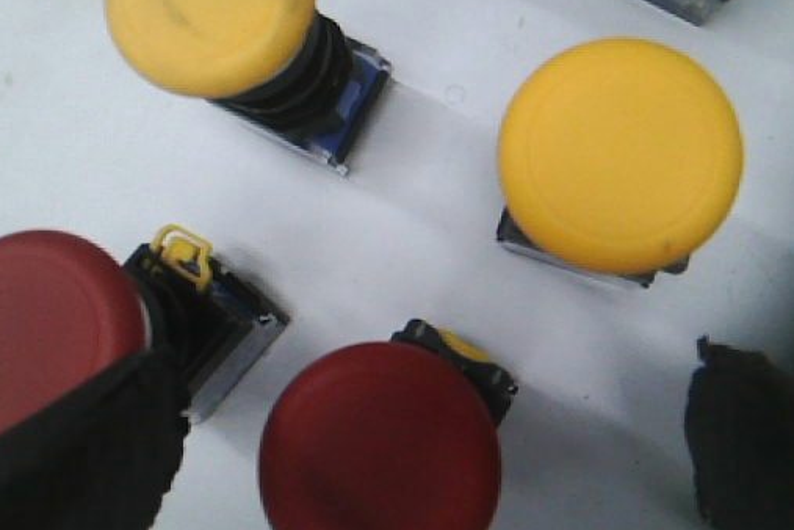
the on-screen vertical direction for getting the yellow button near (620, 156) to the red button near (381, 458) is down
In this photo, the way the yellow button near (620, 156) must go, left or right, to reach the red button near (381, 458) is left.
